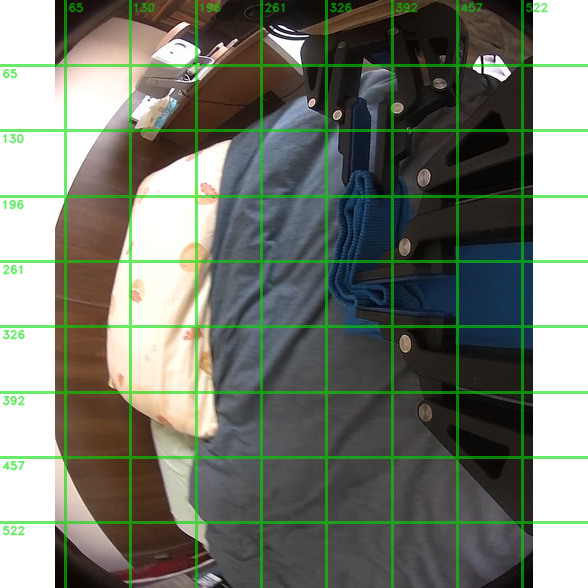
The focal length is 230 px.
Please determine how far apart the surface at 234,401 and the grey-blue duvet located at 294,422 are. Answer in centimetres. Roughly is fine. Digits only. 12
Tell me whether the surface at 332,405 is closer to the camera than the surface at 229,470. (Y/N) Y
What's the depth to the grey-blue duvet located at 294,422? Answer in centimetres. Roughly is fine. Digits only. 29
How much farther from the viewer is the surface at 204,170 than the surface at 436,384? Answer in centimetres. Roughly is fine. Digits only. 33
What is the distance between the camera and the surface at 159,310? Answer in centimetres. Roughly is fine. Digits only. 36
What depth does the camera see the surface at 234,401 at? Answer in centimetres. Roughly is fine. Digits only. 34
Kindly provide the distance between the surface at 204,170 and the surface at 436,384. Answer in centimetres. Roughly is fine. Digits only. 51
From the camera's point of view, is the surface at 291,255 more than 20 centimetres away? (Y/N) Y
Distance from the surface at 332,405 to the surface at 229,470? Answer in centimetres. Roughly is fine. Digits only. 27
